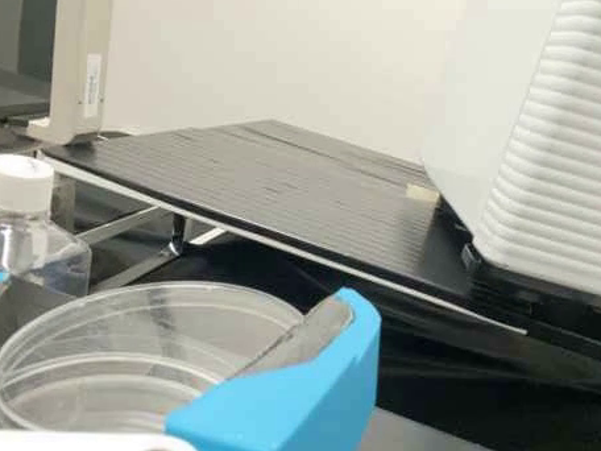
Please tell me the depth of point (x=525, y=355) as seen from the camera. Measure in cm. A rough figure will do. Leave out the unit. 79
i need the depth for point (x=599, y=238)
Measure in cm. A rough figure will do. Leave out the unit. 33
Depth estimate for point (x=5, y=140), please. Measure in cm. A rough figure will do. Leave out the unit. 51
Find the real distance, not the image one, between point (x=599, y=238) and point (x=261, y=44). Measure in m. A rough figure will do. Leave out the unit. 1.02
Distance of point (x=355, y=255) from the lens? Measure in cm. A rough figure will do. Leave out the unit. 45
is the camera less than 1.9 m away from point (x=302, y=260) yes
